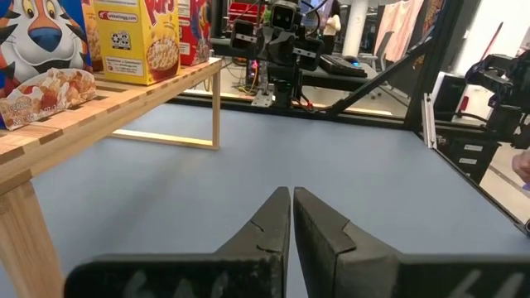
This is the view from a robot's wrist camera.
Q1. tcp to the yellow cereal box at [91, 21] along the approach axis, how far
A1. 17 centimetres.

Q2. Lateral offset direction of the red box at [192, 19] relative to the TCP: left or right?
A2. Left.

Q3. How much more must the gripper move forward for its fingers to be level with the red box at [192, 19]?
A3. 29 centimetres.

Q4. Using the camera on my hand, how far up or down is the red box at [192, 19] from where I point?
A4. Up: 10 centimetres.

